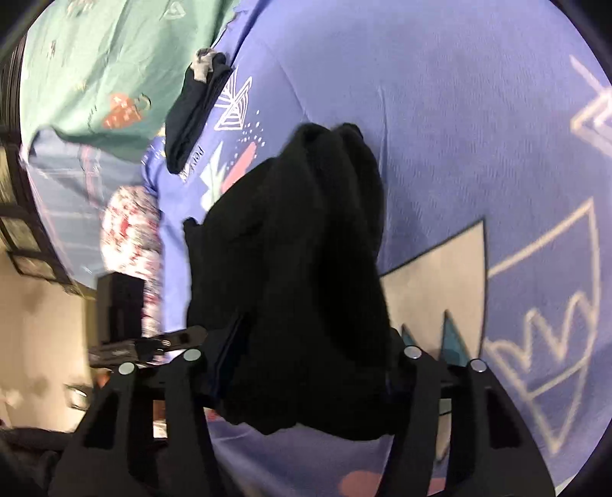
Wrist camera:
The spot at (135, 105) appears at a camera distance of 44.4 centimeters.
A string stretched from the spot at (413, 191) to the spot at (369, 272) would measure 5.2 centimeters.
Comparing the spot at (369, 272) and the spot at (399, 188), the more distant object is the spot at (399, 188).
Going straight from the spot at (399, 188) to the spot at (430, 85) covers 7.1 centimeters.
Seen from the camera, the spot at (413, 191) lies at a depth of 11.0 centimeters.
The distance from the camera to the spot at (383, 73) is 12.4 centimeters.
